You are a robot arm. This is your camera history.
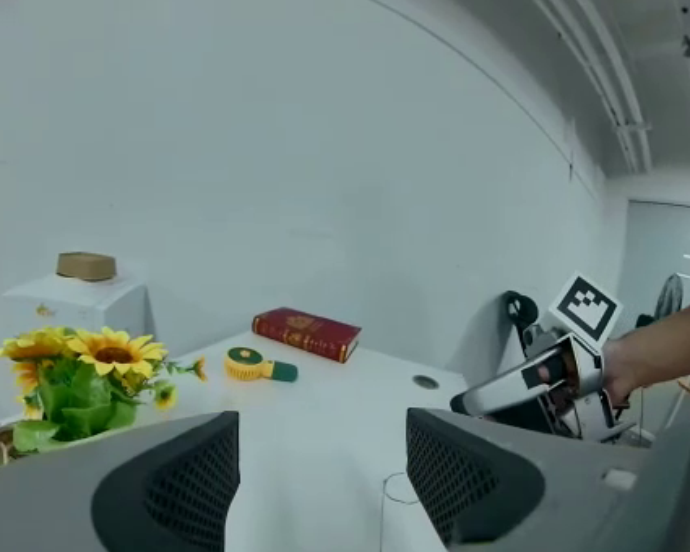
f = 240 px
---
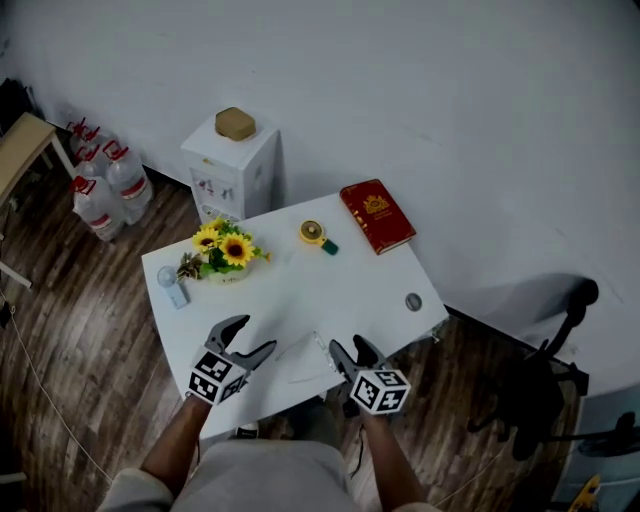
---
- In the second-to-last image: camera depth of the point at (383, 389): 20.1 inches
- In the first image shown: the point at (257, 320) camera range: 25.7 inches
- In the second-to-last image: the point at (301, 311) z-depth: 34.3 inches
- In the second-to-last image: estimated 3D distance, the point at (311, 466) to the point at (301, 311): 24.7 inches
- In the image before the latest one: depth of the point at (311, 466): 10.5 inches
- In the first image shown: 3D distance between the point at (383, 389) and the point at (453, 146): 43.8 inches
